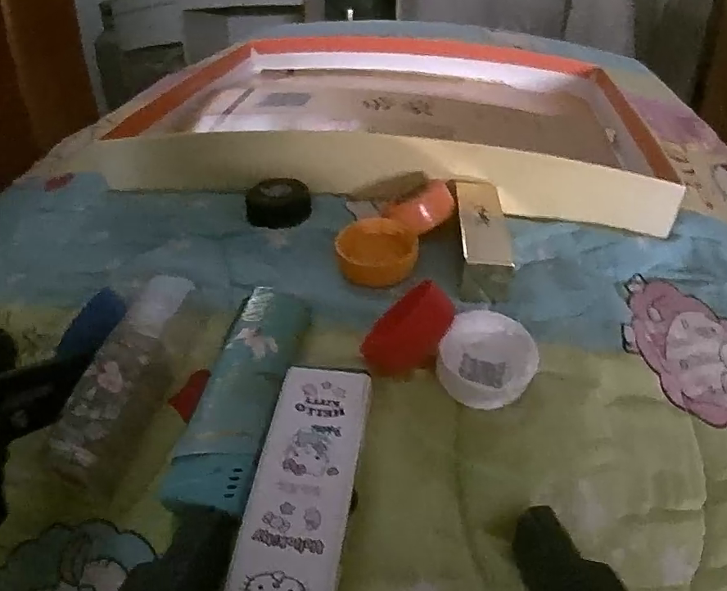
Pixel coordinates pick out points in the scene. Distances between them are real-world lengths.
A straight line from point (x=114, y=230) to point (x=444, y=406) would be 7 in long.
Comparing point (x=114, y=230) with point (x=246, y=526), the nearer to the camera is point (x=246, y=526).
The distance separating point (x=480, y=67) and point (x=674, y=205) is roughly 9 in.
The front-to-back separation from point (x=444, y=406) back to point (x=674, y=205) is 2 in.
